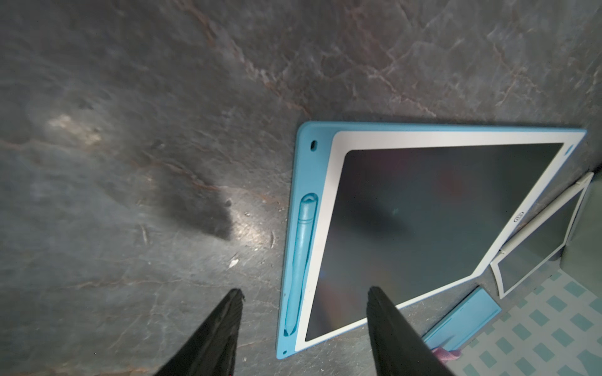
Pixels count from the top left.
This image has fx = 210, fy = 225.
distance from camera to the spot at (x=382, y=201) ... 133 millimeters
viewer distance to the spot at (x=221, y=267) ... 112 millimeters
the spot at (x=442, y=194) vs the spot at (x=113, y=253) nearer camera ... the spot at (x=113, y=253)
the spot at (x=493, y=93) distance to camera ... 127 millimeters
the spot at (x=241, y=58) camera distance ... 72 millimeters
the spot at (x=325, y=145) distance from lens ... 96 millimeters
